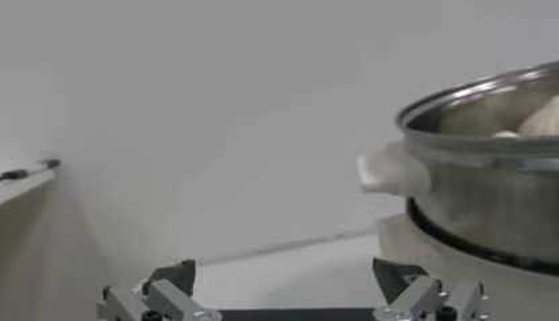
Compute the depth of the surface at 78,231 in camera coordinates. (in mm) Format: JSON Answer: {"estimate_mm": 721}
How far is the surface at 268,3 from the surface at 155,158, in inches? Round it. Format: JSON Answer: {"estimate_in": 11}
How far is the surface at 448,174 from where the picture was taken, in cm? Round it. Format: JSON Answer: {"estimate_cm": 27}
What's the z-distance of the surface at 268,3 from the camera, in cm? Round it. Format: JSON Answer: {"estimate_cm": 62}
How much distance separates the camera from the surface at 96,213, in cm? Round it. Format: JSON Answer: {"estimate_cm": 71}
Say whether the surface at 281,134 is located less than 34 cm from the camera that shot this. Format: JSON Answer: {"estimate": false}
